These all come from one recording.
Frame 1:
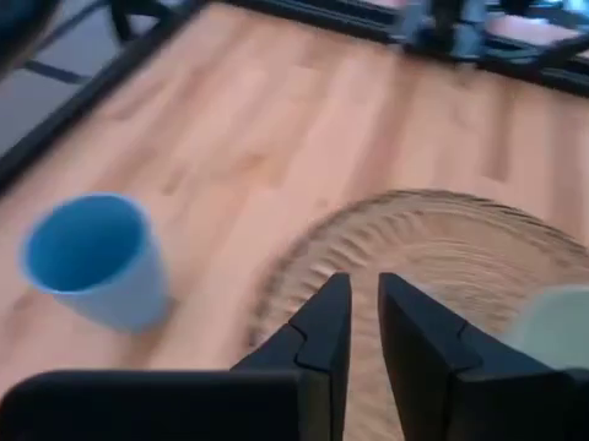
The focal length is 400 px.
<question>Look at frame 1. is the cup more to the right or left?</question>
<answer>left</answer>
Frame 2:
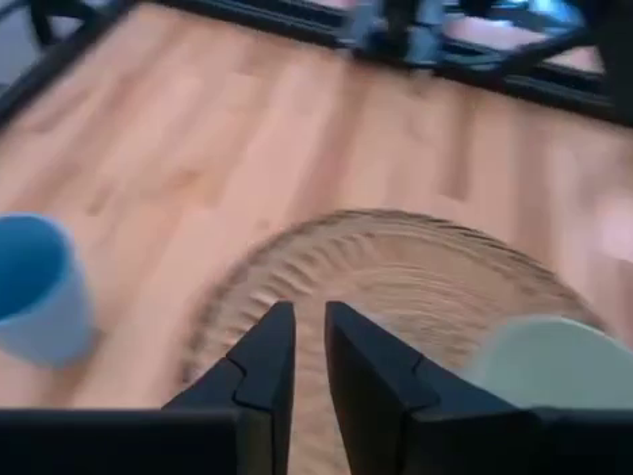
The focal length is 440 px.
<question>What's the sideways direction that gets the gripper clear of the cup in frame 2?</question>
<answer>right</answer>
